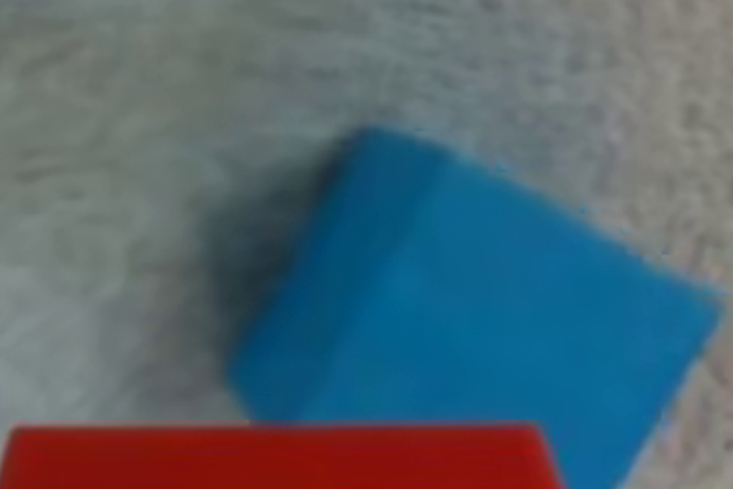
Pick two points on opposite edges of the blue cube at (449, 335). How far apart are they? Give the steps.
Physical size ≈ 5.4 cm
Edges: (295, 250), (644, 442)
Size in the image = √((644 − 295)² + (442 − 250)²) = 398 px
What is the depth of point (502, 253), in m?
0.183
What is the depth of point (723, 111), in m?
0.227
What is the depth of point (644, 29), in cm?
22.2
